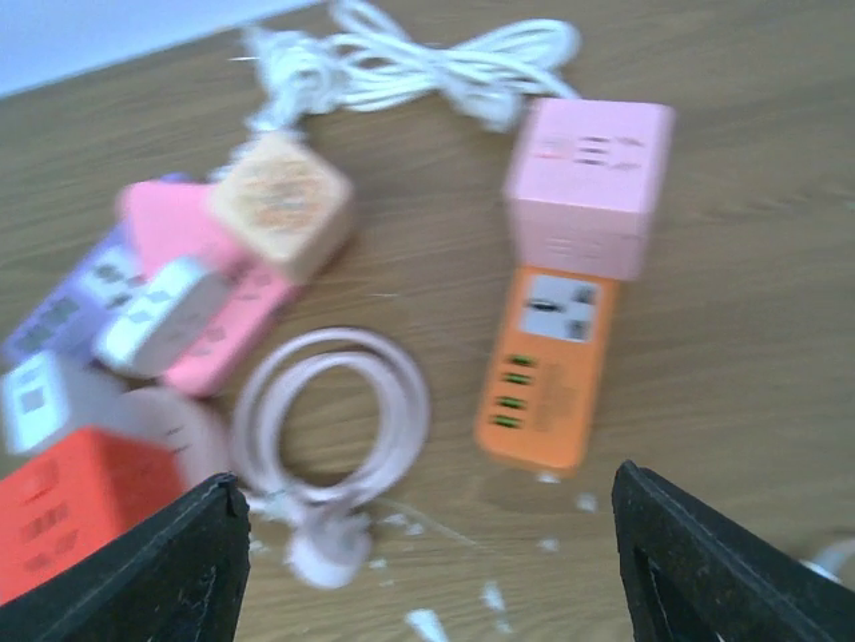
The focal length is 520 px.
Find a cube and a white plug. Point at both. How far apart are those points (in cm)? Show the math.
Cube: pixel (583, 183), depth ≈ 22.1 cm
White plug: pixel (174, 308), depth ≈ 25.3 cm
Offset in the image plane ≈ 19.6 cm
Depth offset = 25.3 - 22.1 = 3.2 cm
Straight-line distance = √(offset in the image plane² + depth offset²) = √(19.6² + 3.2²) = 19.9 cm
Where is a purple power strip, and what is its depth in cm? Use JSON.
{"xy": [104, 280], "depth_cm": 33.4}
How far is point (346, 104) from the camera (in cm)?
39.3
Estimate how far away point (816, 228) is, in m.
0.282
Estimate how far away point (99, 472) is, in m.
0.222
